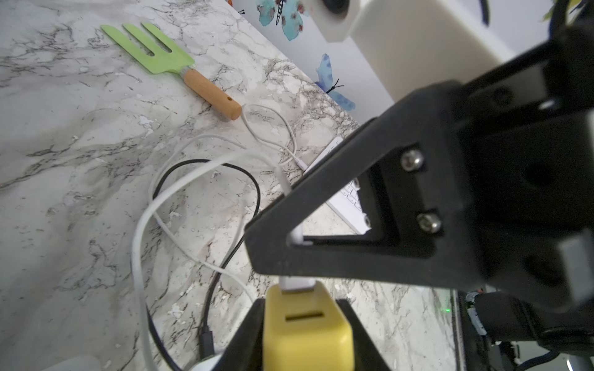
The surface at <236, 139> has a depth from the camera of 287 millimetres.
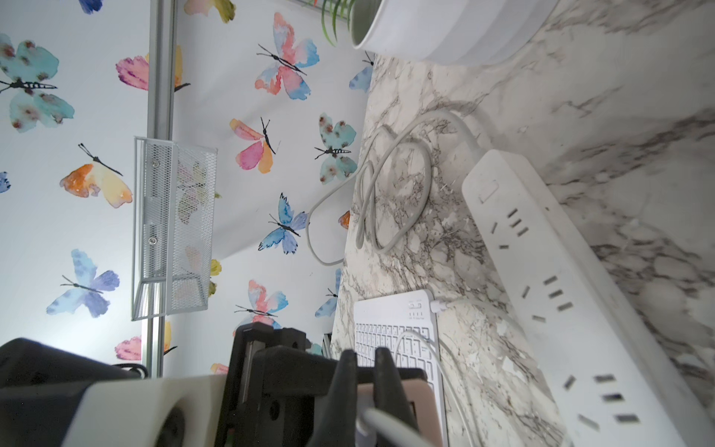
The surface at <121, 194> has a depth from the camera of 524 millimetres.
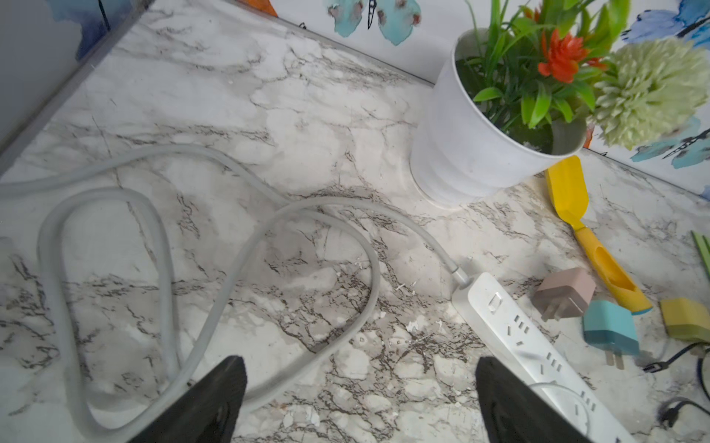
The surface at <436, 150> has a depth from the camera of 221 millimetres.
